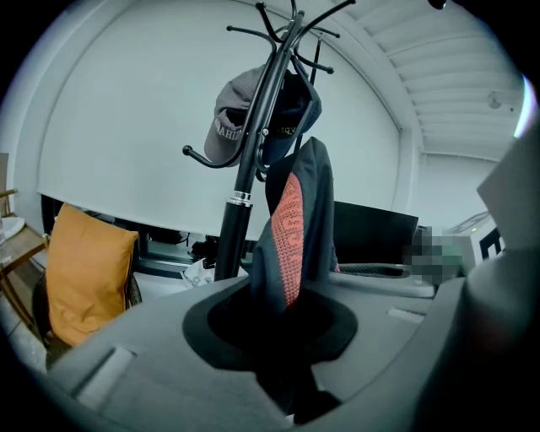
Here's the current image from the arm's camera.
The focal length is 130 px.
1. Which lies at the greater depth: the spot at pixel column 211, row 233 or the grey cap seen at column 228, row 126?
The spot at pixel column 211, row 233.
2. Is distance camera to the spot at pixel column 273, row 146 smaller than 20 inches? Write 1 for yes and 0 for no.
1
3. Tell me the distance from the viewpoint to the spot at pixel column 214, row 175.
20.8 inches.
4. how far away is the grey cap seen at column 228, row 126 from the spot at pixel column 230, row 184
14.3 inches.
5. Given the spot at pixel column 217, row 116 and the spot at pixel column 176, row 186, return the one closer to the camera.
The spot at pixel column 217, row 116.
6. Determine whether the spot at pixel column 230, row 184 is positioned at a distance of less than 50 inches from the camera. Write 1 for yes and 0 for no.
1
7. How far from the spot at pixel column 211, row 233 is the spot at pixel column 217, row 116?
19.6 inches.
